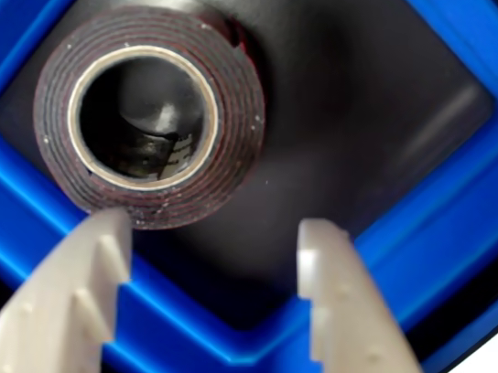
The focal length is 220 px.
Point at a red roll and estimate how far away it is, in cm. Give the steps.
Location: (235, 112)
Opposite edges: (40, 75), (257, 154)
Span in pixels = sqrt((257 - 40)**2 + (154 - 75)**2) = 231 px
Actual span ~ 11.5 cm
Distance = focal length * actual span / span in pixels = 220 * 11.5 / 231 = 11.0 cm
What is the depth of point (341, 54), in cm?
13.5
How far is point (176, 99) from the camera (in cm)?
14.0
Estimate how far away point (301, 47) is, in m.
0.14
